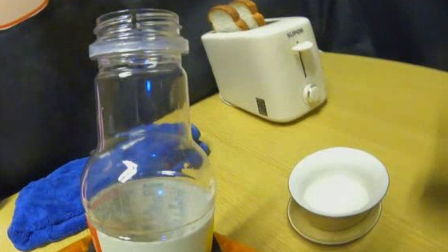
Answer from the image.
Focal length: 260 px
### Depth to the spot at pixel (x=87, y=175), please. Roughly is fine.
Around 9 centimeters.

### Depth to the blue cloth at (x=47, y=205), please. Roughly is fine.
Around 26 centimeters.

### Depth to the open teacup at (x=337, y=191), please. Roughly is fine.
Around 22 centimeters.

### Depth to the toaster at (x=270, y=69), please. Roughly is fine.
Around 34 centimeters.

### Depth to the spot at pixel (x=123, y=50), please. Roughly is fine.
Around 8 centimeters.

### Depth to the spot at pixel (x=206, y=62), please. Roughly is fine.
Around 55 centimeters.

